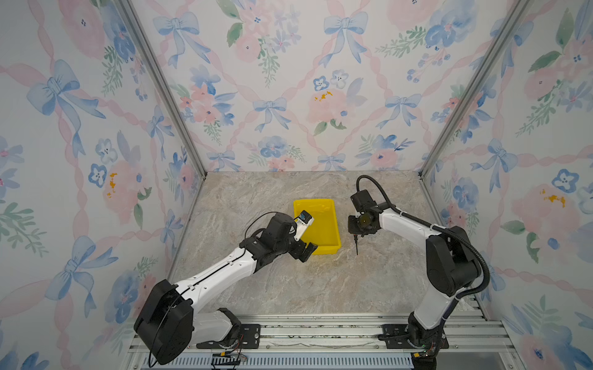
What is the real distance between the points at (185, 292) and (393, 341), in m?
0.667
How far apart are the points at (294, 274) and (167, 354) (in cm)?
52.6
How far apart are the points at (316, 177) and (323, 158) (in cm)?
10.7
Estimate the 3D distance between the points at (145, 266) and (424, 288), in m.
1.005
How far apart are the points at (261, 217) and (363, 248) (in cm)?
49.4
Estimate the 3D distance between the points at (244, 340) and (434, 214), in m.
0.954
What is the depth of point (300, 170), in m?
1.235
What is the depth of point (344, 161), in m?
1.209
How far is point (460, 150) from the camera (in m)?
0.986
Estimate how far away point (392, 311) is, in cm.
81.0
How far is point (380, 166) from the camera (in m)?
1.236
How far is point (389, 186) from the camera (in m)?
1.172
